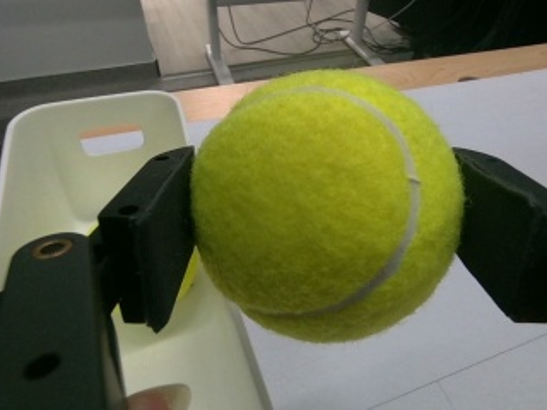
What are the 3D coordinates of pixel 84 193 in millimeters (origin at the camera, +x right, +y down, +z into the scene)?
(-141, -8, 287)

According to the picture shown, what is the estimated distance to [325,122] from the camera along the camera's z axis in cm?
8.0

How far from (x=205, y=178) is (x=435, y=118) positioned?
0.386m

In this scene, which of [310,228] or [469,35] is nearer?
[310,228]

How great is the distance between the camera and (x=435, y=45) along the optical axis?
177.3cm

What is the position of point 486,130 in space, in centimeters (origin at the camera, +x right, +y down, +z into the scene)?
(23.7, -8.3, 39.7)

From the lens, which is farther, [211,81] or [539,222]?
[211,81]

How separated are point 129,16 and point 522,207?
182.6 cm

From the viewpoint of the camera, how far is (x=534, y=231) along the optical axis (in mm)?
73

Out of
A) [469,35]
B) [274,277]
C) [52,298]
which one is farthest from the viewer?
[469,35]

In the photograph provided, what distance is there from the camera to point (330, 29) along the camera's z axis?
222.5cm

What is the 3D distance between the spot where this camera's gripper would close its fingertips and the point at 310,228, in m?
0.029

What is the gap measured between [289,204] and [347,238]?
15 millimetres

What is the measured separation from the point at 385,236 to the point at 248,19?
250.0cm

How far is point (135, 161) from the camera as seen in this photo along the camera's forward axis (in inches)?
11.20

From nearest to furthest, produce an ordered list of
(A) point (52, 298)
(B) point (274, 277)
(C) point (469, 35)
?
(A) point (52, 298) < (B) point (274, 277) < (C) point (469, 35)

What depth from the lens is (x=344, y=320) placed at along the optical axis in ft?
0.280

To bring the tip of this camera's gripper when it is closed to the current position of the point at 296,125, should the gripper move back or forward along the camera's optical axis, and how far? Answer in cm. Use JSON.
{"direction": "back", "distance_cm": 2.5}

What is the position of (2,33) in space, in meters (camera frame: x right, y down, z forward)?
(-1.045, -0.665, 1.498)

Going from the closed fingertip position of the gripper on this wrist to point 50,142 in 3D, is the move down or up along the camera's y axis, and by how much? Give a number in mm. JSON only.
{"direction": "up", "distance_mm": 37}

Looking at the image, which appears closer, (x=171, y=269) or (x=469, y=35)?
(x=171, y=269)

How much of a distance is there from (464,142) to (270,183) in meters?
0.367

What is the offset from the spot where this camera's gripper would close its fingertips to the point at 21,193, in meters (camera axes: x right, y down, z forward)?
(-0.149, -0.001, 0.104)

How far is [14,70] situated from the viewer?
160.0cm

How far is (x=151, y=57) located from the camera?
1.727 metres

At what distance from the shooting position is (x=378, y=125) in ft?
0.264

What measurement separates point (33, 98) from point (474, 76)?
68.45 inches
